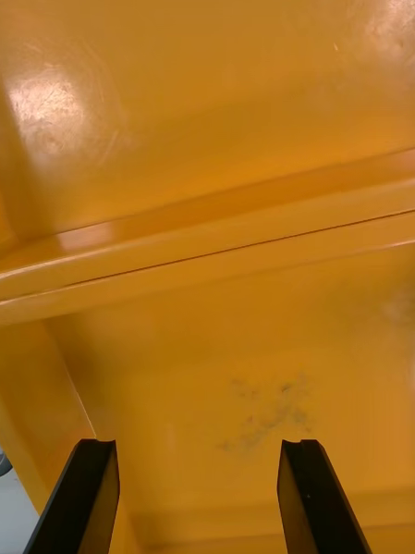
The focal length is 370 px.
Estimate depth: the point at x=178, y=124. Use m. Approximately 0.215 m
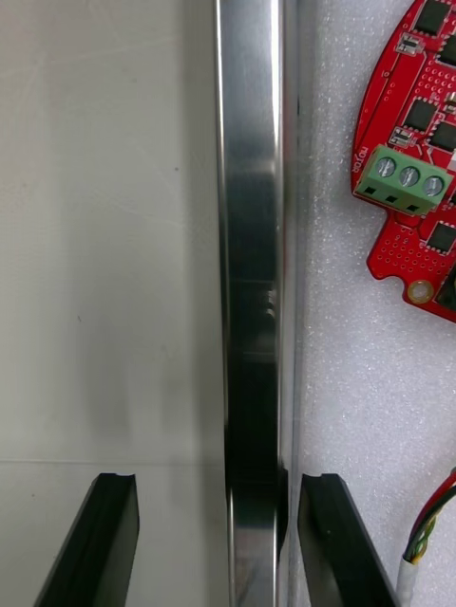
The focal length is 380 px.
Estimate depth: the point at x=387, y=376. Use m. Approximately 0.102 m
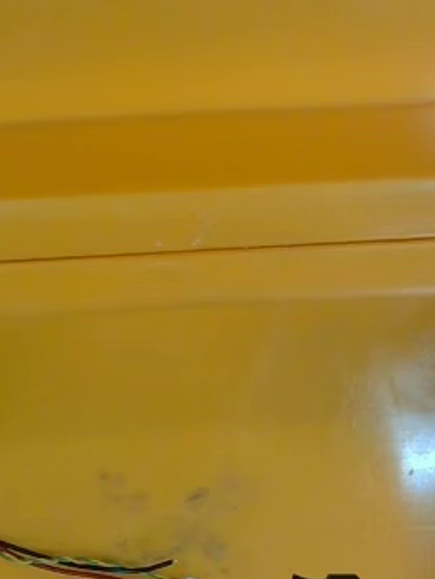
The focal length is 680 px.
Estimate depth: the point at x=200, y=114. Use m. Approximately 0.209 m
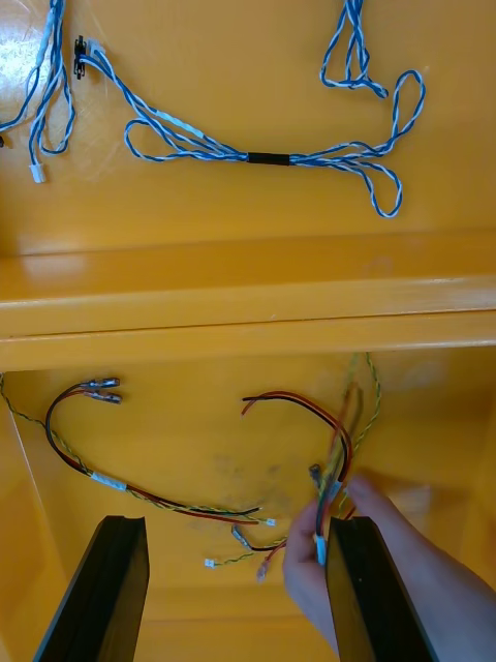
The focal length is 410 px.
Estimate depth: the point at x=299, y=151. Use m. Approximately 0.194 m
